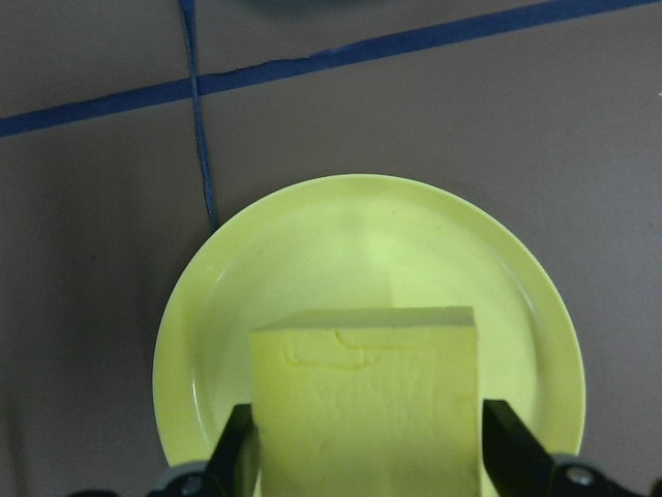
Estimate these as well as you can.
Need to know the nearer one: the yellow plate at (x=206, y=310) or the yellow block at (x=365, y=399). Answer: the yellow block
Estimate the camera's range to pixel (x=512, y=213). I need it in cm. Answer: about 23.9 centimetres
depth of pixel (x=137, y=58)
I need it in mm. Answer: about 259 millimetres
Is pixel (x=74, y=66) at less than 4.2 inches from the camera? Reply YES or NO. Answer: NO
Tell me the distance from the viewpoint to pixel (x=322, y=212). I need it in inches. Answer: about 9.3 inches
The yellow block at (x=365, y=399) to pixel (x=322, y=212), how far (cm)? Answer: about 11.5 centimetres
